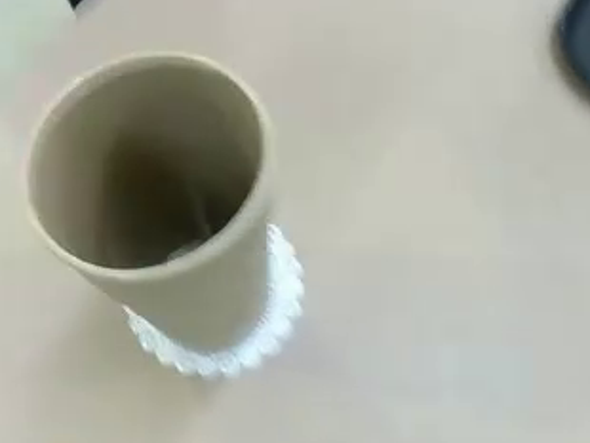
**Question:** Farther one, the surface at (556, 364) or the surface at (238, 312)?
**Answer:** surface at (556, 364)

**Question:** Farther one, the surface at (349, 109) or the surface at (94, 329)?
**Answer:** surface at (349, 109)

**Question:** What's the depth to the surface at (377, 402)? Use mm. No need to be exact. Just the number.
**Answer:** 343

